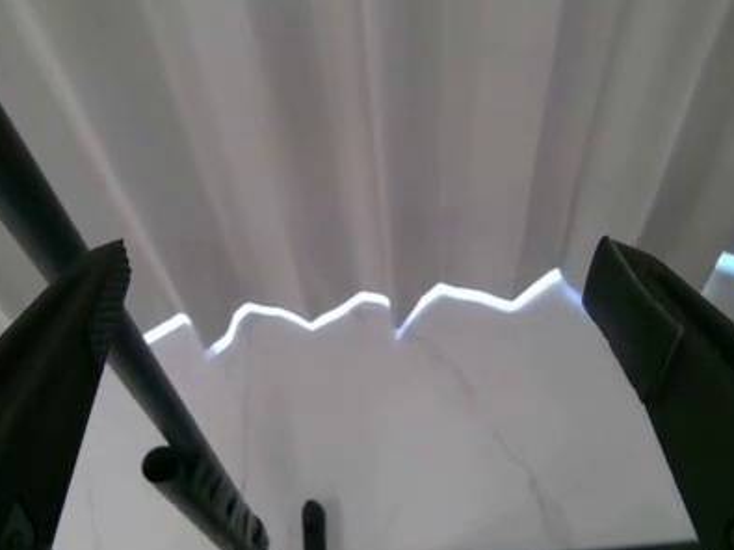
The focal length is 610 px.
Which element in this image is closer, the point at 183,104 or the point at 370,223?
the point at 183,104

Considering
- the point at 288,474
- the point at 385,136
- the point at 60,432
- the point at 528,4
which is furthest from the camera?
the point at 288,474

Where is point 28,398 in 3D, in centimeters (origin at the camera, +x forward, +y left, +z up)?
(14.9, 8.8, -3.2)

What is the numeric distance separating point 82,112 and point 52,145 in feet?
0.303

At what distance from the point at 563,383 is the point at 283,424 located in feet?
1.745

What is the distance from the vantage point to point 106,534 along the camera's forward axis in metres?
1.019

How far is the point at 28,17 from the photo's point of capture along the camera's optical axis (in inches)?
27.10

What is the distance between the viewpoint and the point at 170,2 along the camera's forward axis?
0.708 metres

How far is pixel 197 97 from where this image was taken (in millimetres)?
824

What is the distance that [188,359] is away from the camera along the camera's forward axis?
3.980ft

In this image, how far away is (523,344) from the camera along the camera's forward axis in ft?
3.984

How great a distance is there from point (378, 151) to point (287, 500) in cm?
62.0

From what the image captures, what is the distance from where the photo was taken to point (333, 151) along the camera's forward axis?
944 mm

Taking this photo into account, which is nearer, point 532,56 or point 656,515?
point 532,56

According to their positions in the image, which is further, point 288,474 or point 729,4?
point 288,474

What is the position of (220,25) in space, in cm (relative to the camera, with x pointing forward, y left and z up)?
(74.0, 18.5, 31.4)

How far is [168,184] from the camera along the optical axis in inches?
37.08

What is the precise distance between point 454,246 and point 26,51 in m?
0.779

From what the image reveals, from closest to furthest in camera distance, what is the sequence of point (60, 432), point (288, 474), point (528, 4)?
point (60, 432) → point (528, 4) → point (288, 474)

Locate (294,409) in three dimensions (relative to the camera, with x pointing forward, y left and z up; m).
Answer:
(1.150, 0.142, -0.259)

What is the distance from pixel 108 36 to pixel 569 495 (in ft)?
3.273

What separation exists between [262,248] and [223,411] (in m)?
0.329

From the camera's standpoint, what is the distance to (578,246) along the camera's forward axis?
3.927 feet
